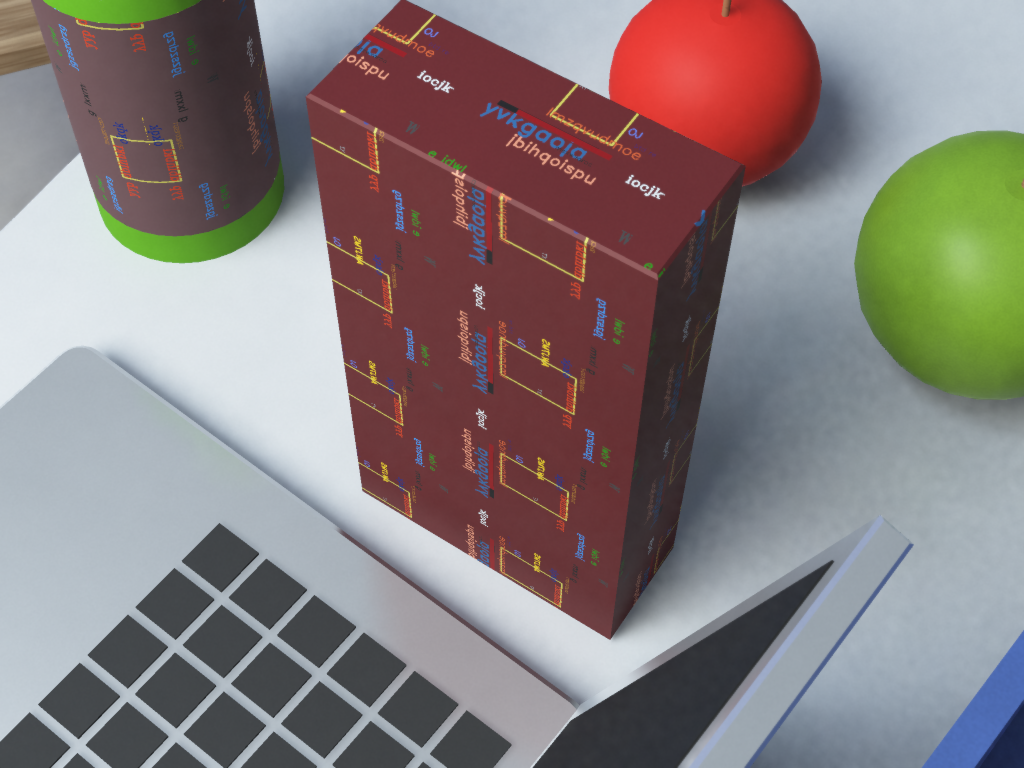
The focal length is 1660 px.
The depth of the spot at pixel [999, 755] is 0.38m.
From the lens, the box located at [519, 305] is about 0.38m away.
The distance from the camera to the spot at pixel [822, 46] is 0.62m.
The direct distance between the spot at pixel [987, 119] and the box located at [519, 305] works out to 0.29m.
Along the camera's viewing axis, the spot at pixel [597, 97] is 0.36m out.
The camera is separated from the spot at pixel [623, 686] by 0.42m.
